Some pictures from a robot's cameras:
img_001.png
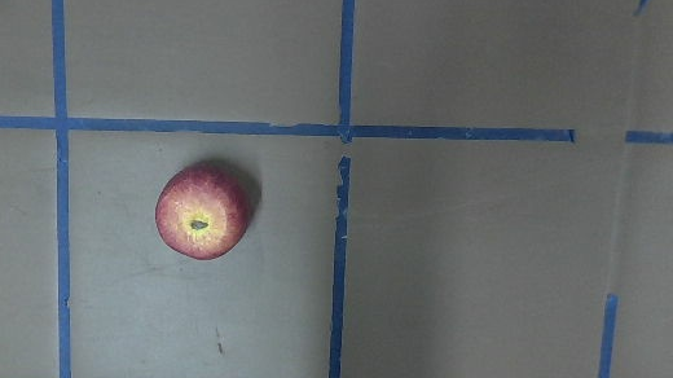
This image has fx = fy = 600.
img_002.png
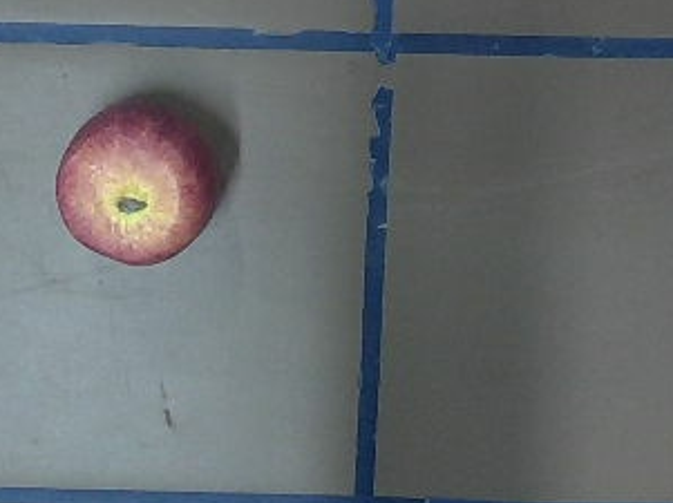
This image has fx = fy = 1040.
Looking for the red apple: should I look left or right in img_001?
Left.
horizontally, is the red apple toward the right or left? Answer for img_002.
Left.
